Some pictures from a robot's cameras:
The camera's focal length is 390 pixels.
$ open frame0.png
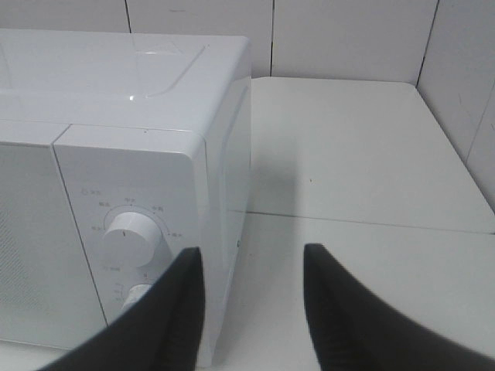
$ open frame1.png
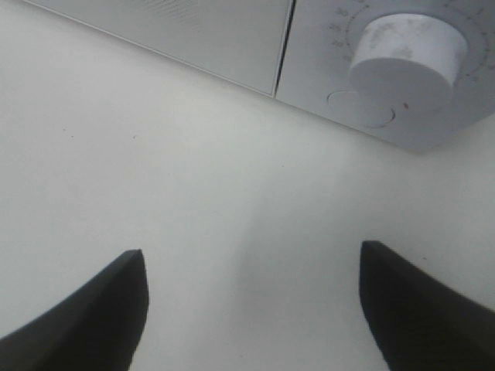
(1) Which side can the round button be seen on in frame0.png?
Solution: left
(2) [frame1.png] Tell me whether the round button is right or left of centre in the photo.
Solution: right
